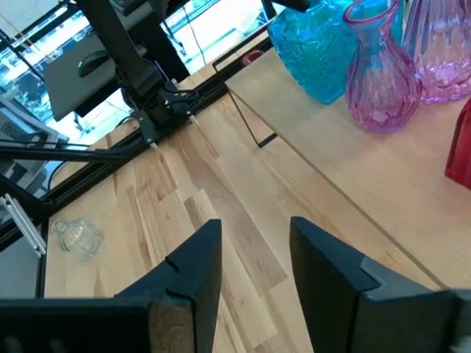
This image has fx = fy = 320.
If the arm reached for the image centre instead of the teal vase at pixel [312, 37], which way would it need to shift to reach the teal vase at pixel [312, 37], left or right? Format: JSON
Answer: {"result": "right"}
Looking through the back of a transparency of this image, is the teal vase at pixel [312, 37] on the left or right of the tall pink vase at pixel [447, 30]? Format: JSON
Answer: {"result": "right"}
To drag the smaller pink vase at pixel [382, 82] toward the middle of the image, which side of it do you hold, left or right? Format: JSON
Answer: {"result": "left"}
Is the smaller pink vase at pixel [382, 82] more or less of a hazard to an arm working on the left side of the view than to one on the right? Format: JSON
Answer: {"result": "less"}
